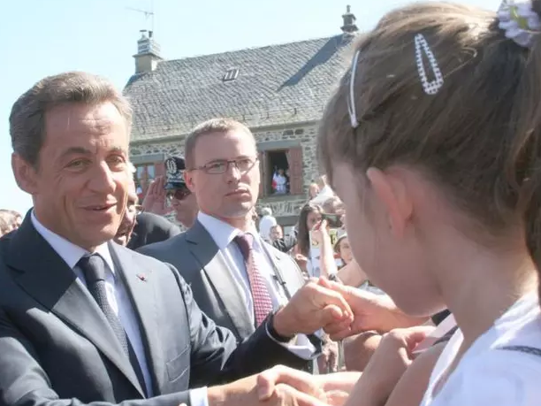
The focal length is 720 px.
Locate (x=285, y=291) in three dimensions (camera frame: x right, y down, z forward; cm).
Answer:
(10, 55, 452)

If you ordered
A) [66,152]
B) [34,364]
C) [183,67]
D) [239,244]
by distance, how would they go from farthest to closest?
1. [183,67]
2. [239,244]
3. [66,152]
4. [34,364]

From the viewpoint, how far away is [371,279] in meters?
1.45

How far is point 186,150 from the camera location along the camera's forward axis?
4.98 metres

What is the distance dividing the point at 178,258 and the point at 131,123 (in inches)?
50.6

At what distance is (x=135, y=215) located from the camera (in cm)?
579

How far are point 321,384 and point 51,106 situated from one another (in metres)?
1.42

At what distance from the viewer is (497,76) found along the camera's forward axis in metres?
1.21

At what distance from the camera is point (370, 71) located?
4.30ft

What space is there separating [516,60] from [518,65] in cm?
1

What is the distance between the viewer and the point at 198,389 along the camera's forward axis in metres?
2.33

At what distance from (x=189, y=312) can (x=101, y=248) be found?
48 centimetres

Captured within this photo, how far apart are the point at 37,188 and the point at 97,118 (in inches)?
14.3

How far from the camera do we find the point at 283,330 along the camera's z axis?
2969 mm

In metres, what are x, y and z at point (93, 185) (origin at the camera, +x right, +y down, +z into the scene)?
(-0.68, -0.07, 2.75)

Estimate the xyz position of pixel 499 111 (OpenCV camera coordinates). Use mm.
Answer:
(374, -149, 1191)

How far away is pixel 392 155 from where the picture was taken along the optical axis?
50.5 inches

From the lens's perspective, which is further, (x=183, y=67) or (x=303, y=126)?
(x=183, y=67)

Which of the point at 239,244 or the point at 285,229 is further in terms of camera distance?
the point at 285,229

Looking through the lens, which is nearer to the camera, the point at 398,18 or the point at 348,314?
the point at 398,18

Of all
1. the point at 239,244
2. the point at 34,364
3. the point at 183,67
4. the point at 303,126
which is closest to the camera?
the point at 34,364

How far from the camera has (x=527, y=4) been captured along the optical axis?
1.23 meters

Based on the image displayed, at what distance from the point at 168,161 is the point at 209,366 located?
3.34m
